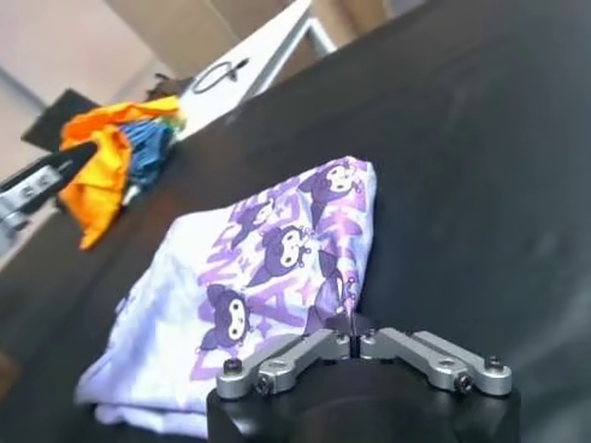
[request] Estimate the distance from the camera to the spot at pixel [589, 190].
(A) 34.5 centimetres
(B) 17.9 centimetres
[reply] (B) 17.9 centimetres
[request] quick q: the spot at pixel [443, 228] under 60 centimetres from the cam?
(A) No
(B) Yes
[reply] (B) Yes
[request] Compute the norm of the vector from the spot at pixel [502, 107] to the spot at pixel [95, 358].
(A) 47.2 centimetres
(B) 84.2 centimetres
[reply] (A) 47.2 centimetres
